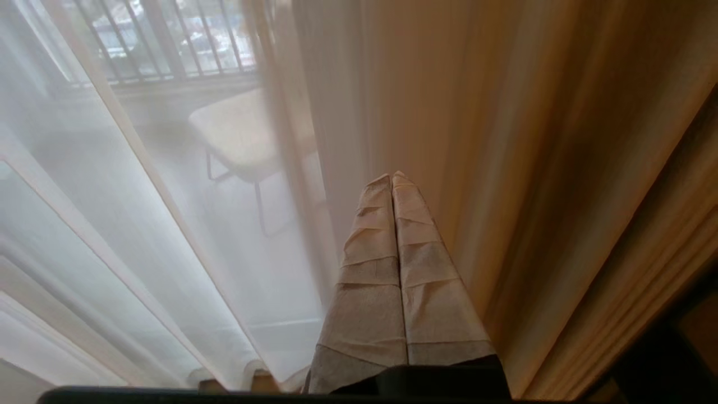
Looking at this photo, what's the depth of the surface at (224, 365) in centimeters? Digits only. 100.6
Looking at this photo, what's the depth of the surface at (555, 384) in centimeters? Digits only. 72.7
What distance separates the surface at (567, 370) from the camera in centimeters? Digits only. 67.7
need distance the surface at (224, 365) to the surface at (567, 370)
Measure in centimeters. Digits only. 85.1
